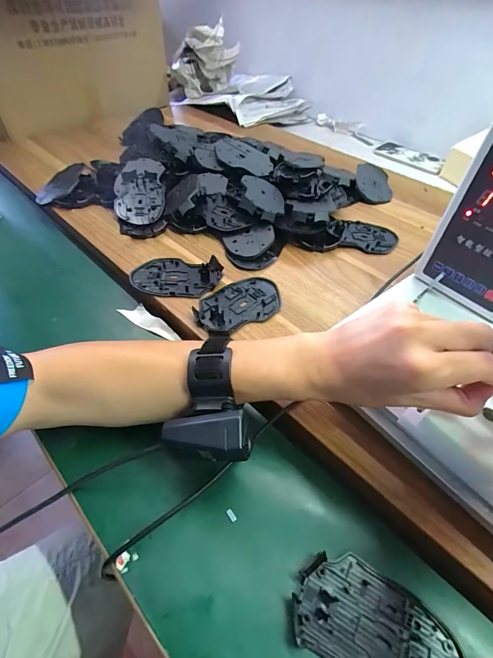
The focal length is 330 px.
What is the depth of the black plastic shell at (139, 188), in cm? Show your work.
Edge pixels: (140, 158), (140, 226)
Actual span ≈ 11.0 cm
Span in the image = 226 - 158 = 68 px
Depth = focal length * actual span / span in the image = 330 * 11.0 / 68 = 53.4 cm
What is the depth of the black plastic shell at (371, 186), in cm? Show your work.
Edge pixels: (371, 164), (371, 204)
Actual span ≈ 7.7 cm
Span in the image = 204 - 164 = 40 px
Depth = focal length * actual span / span in the image = 330 * 7.7 / 40 = 63.5 cm
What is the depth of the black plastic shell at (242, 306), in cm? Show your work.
Edge pixels: (196, 322), (278, 289)
Actual span ≈ 10.8 cm
Span in the image = sqrt((278 - 196)^2 + (322 - 289)^2) = 88 px
Depth = focal length * actual span / span in the image = 330 * 10.8 / 88 = 40.5 cm
